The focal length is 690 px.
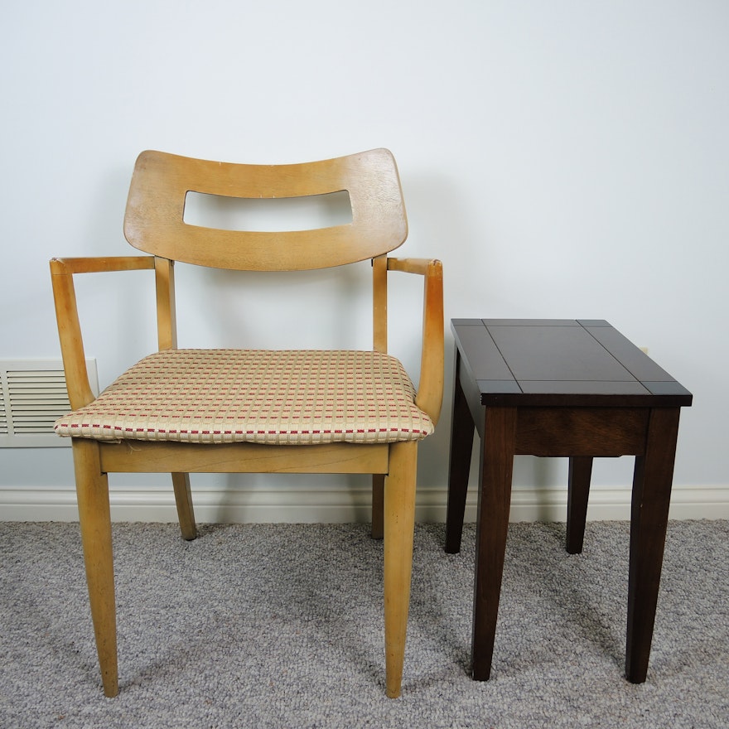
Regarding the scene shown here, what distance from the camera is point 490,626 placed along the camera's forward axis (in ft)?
3.51

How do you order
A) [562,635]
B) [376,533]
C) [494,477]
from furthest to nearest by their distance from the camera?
1. [376,533]
2. [562,635]
3. [494,477]

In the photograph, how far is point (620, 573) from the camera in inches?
54.4

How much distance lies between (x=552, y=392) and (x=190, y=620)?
0.76 m

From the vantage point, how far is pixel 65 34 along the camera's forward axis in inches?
52.1

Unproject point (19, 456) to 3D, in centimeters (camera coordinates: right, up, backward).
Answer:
(-78, -21, -157)

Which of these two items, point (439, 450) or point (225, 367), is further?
point (439, 450)

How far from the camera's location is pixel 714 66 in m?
1.34

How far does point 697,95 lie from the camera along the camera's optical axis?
4.43 feet

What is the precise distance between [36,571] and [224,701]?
0.57 metres

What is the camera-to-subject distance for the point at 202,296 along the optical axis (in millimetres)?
1460

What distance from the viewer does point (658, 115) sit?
1359mm

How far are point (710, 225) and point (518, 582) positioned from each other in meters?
0.82

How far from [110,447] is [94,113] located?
0.74 m

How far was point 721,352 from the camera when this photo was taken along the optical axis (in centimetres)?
150

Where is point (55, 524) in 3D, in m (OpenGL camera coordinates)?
(-0.70, -0.36, -1.57)

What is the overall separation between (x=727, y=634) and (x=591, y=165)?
2.95ft

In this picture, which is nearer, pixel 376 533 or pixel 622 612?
pixel 622 612

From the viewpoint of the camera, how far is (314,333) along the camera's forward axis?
1.48 metres

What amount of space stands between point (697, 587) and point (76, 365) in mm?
1185

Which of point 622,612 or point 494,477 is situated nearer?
point 494,477

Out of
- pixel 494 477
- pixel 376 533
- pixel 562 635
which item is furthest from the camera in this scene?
pixel 376 533

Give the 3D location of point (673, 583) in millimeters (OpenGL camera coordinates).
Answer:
(601, -425, -1349)
